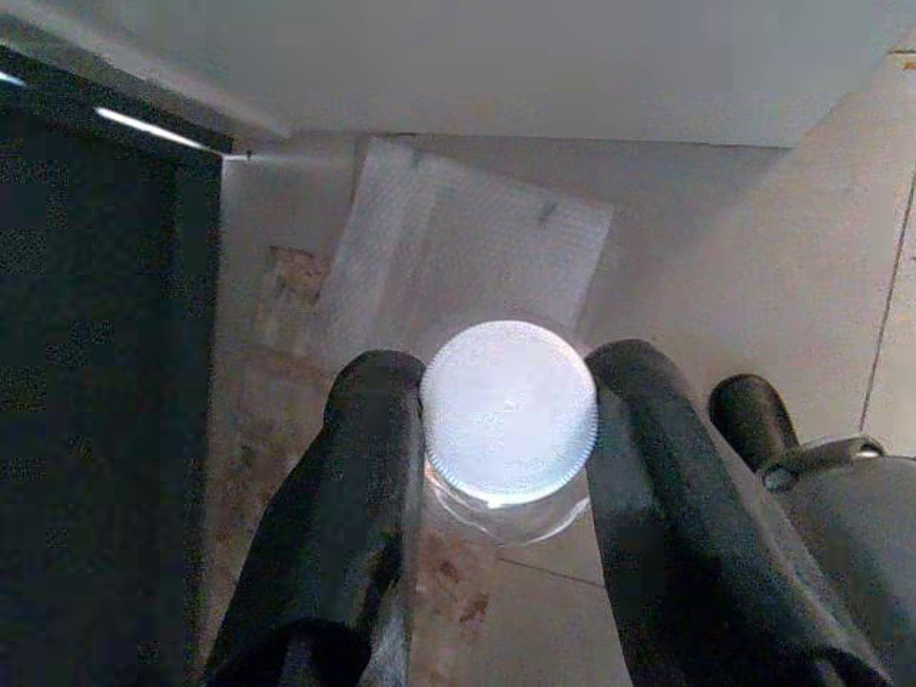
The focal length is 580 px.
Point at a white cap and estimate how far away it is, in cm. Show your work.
Location: (510, 400)
Endpoints: (501, 321), (519, 503)
Size in pixels = √((519 - 501)² + (503 - 321)²) = 183 px
True size ≈ 2.9 cm
Distance = focal length × true size / size in pixels = 580 × 2.9 / 183 = 9.2 cm
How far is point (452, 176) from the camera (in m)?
0.661
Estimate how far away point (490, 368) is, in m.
0.092
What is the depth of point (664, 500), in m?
0.064
